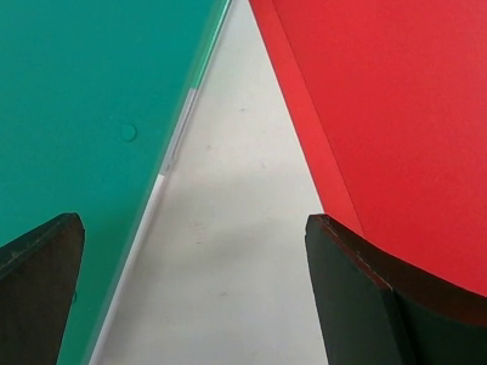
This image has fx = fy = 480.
**Question:** If the camera rolled a full turn around its lens axis, which side of the image would the red plastic folder located at column 424, row 3 be on, left or right?
1. right 2. left
**Answer:** 1

**Question:** If the image were rotated 180 degrees, which side would the green plastic folder located at column 35, row 17 be on, left or right?
1. right 2. left
**Answer:** 1

**Question:** Putting the green plastic folder located at column 35, row 17 and the red plastic folder located at column 424, row 3 in a lunchbox without changing their sideways order in the image, on which side does the green plastic folder located at column 35, row 17 end up: left or right?
1. right 2. left
**Answer:** 2

